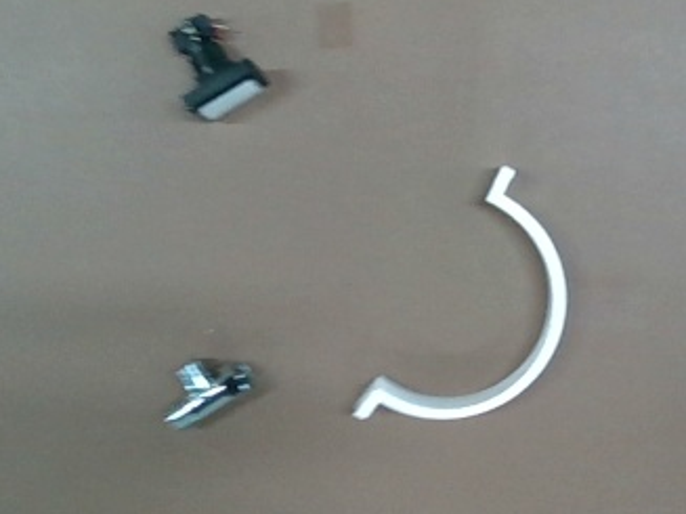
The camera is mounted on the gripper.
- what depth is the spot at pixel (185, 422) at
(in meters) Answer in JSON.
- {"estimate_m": 0.57}
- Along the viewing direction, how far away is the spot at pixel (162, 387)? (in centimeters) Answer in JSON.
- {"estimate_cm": 58}
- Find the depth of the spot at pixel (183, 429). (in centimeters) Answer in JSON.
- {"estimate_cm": 58}
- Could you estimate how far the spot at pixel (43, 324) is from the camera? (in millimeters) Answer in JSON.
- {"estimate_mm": 583}
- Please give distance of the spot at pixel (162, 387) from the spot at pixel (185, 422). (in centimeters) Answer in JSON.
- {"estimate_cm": 3}
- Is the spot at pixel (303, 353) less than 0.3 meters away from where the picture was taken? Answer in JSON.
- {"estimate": false}
